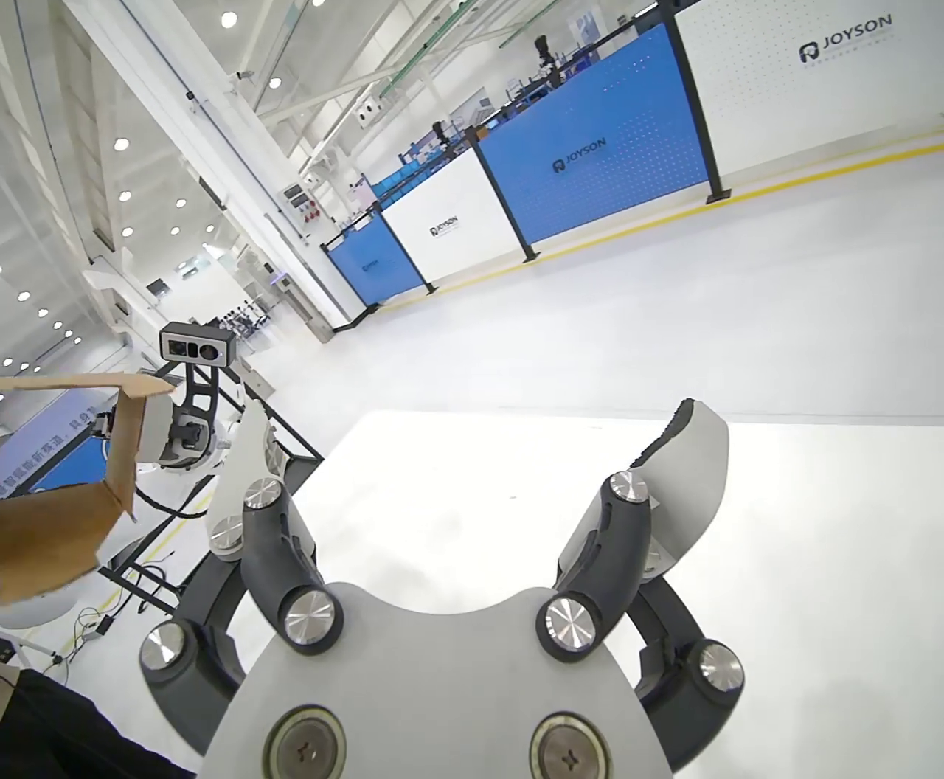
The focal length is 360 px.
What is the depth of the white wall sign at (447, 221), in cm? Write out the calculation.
True size ≈ 77.6 cm
Edge pixels: (427, 180), (470, 266)
Apparent size = sqrt((470 - 427)^2 + (266 - 180)^2) = 96 px
Distance = focal length * true size / apparent size = 360 * 77.6 / 96 = 291.0 cm
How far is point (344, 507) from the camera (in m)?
0.692
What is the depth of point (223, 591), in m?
0.078
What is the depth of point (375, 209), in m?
3.286
